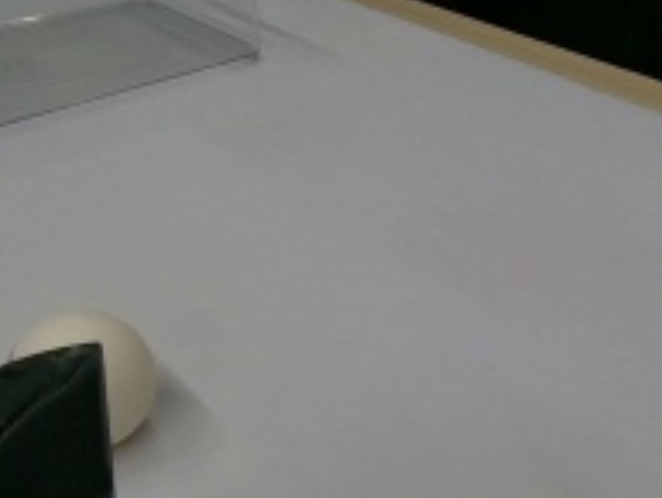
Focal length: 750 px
Guess how far point column 646, row 42 is from the lens.
A: 59.0 inches
B: 86.0 inches
A: 59.0 inches
At what distance from the camera does point column 567, row 479 appear?
A: 3.9 inches
B: 8.0 inches
C: 1.9 inches
B: 8.0 inches
closer to camera: point column 355, row 386 or point column 368, row 170?
A: point column 355, row 386
B: point column 368, row 170
A: point column 355, row 386
Estimate depth: point column 495, row 444.
A: 8.5 inches
B: 15.0 inches
A: 8.5 inches
Ranking point column 1, row 338 and point column 142, row 36 by distance from the camera, which comes out farther?
A: point column 1, row 338
B: point column 142, row 36
B: point column 142, row 36
Between point column 355, row 386 and point column 368, row 170, how far is it?
A: 5.7 inches
B: 11.0 inches
A: 5.7 inches
